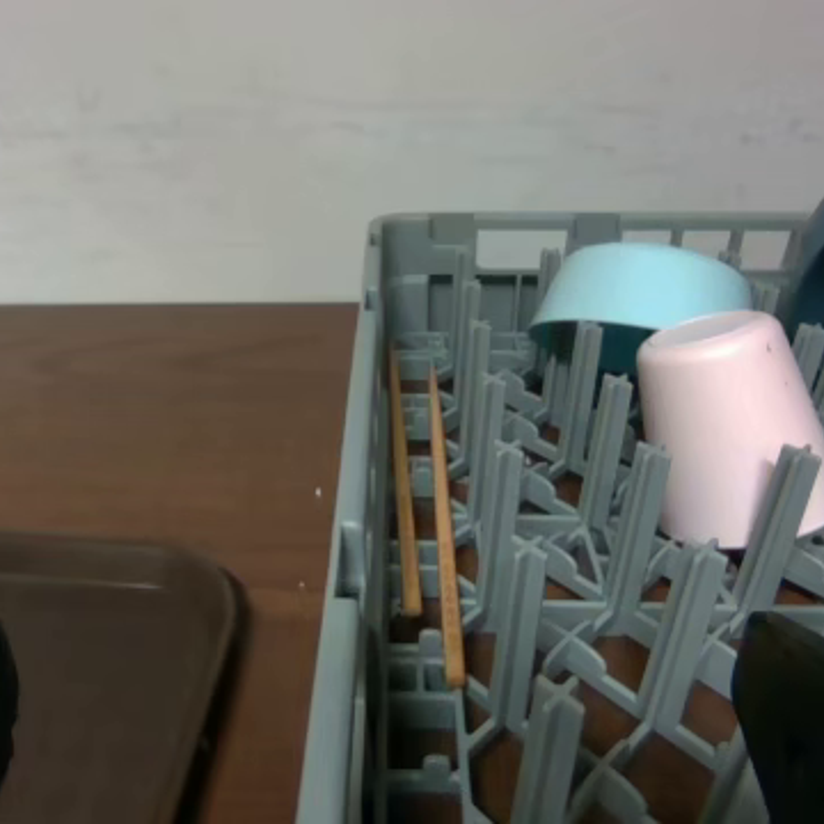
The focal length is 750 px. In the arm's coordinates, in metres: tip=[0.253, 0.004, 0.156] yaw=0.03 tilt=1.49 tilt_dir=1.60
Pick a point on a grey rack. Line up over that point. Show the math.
Grey rack: pixel (447, 305)
Where the gripper would land: below the picture
Error right in the picture ~ 0.056 m
Error up in the picture ~ 0.422 m
Picture right, in the arm's axes = (cos(yaw), sin(yaw)) = (cos(0.03), sin(0.03)) = (1.000, 0.030)
Picture up, in the arm's axes = (-sin(yaw), cos(yaw)) = (-0.030, 1.000)
Move = error right * picture right + error up * picture up = 0.056 * (1.000, 0.030) + 0.422 * (-0.030, 1.000) = (0.043, 0.424) m
Target = tip + move = (0.253, 0.004) + (0.043, 0.424) = (0.296, 0.428) m
Length of the move = sqrt(0.043**2 + 0.424**2) = 0.426 m
Already lined up (within 0.02 m)? 0.426 >= 0.02, so no
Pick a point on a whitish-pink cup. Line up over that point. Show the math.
Whitish-pink cup: pixel (722, 390)
Where the gripper would land: below the picture
Error right in the picture ~ 0.141 m
Error up in the picture ~ 0.195 m
Picture right, in the arm's axes = (cos(yaw), sin(yaw)) = (cos(0.03), sin(0.03)) = (1.000, 0.030)
Picture up, in the arm's axes = (-sin(yaw), cos(yaw)) = (-0.030, 1.000)
Move = error right * picture right + error up * picture up = 0.141 * (1.000, 0.030) + 0.195 * (-0.030, 1.000) = (0.135, 0.199) m
Target = tip + move = (0.253, 0.004) + (0.135, 0.199) = (0.388, 0.203) m
Length of the move = sqrt(0.135**2 + 0.199**2) = 0.240 m
Already lined up (within 0.02 m)? 0.240 >= 0.02, so no
